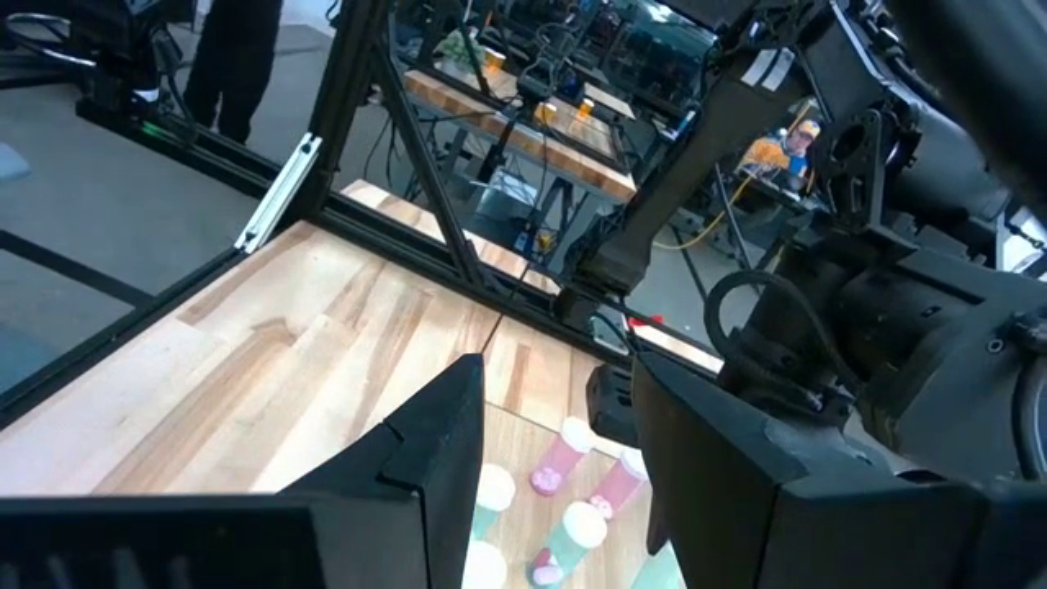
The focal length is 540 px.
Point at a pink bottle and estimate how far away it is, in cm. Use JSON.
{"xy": [573, 444], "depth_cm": 37.4}
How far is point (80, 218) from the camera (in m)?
1.708
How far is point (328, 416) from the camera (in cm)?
42.5
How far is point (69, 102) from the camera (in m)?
2.229
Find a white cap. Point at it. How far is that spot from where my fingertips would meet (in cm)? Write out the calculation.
Where the fingertips would meet: at (571, 381), depth ~ 10.9 cm
White cap: at (496, 490), depth ~ 30.3 cm
Forward = object depth - fingertip depth = 30.3 - 10.9 = 19.4 cm
Right of the fingertips ~ -2.4 cm
Down from the fingertips ~ 9.5 cm
Total distance = sqrt(forward**2 + right**2 + down**2) = sqrt(19.4**2 + (-2.4)**2 + 9.5**2) = 21.7 cm
